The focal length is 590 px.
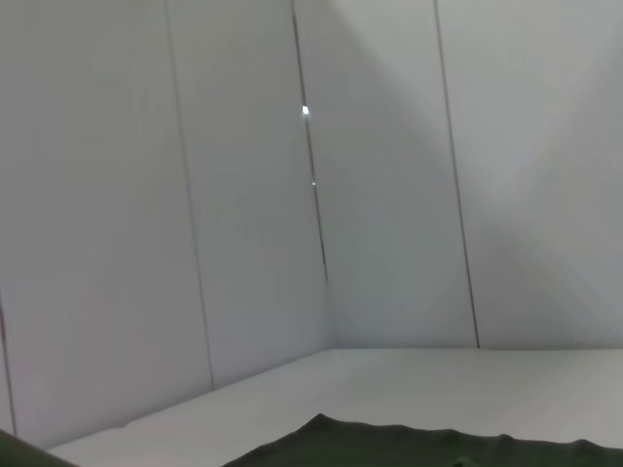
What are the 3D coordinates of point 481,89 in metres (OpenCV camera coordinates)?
(0.320, -0.286, 1.158)

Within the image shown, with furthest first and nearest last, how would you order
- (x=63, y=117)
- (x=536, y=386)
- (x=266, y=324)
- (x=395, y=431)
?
1. (x=266, y=324)
2. (x=63, y=117)
3. (x=536, y=386)
4. (x=395, y=431)

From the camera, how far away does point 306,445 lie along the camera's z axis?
0.748 m

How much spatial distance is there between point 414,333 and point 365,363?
0.480 ft

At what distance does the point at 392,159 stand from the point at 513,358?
1.617 ft

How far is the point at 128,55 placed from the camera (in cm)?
112.4

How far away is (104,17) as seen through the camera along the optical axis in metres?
1.092

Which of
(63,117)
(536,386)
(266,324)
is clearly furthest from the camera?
(266,324)

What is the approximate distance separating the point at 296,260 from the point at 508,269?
1.608 feet

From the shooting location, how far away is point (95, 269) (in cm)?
102.8

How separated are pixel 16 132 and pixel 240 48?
56.0cm

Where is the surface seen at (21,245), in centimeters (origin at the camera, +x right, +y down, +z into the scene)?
(-46.6, 1.5, 94.0)

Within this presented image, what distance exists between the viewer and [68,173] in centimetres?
101.1

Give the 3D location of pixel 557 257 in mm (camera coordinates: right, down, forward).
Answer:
(439, 39, 1086)

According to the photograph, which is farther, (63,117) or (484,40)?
(484,40)

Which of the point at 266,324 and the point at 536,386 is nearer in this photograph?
the point at 536,386

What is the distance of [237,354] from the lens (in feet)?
4.065

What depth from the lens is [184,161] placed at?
3.915ft

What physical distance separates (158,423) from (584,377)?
673mm

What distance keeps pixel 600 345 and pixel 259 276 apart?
686 mm

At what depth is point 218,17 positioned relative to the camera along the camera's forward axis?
1299mm

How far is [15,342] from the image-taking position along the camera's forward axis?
916 millimetres

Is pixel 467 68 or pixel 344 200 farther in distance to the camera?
pixel 344 200
